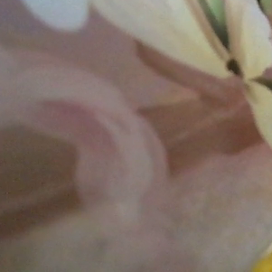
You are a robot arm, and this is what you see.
Operator: Give me the depth of the tin at (126, 73). Answer in cm. Reply in plain English.
Robot: The distance from the camera to the tin at (126, 73) is 5.3 cm.
Operator: Please determine how far apart the point at (173, 34) and the tin at (126, 73) are. Answer in cm. Reply in plain English.
Robot: As the crow flies, the point at (173, 34) to the tin at (126, 73) is 1.1 cm.
Operator: Could you tell me how far apart the point at (241, 123) and the point at (150, 130) really are? Answer in cm. Reply in plain English.
Robot: Straight-line distance, the point at (241, 123) to the point at (150, 130): 1.8 cm.
Operator: What depth does the camera see the point at (150, 130) at? Answer in cm. Reply in plain English.
Robot: The point at (150, 130) lies at roughly 5.3 cm from the camera.
Operator: depth of the point at (173, 34)
Answer in cm. Reply in plain English.
Robot: The point at (173, 34) lies at roughly 5.7 cm from the camera.
Operator: distance from camera to the point at (221, 9)? Answer in cm. Reply in plain English.
Robot: Seen from the camera, the point at (221, 9) lies at a depth of 6.2 cm.
Operator: Please estimate how far the point at (221, 9) lies from the point at (266, 160). Answer in cm. Reply in plain English.
Robot: Straight-line distance, the point at (221, 9) to the point at (266, 160): 2.9 cm.
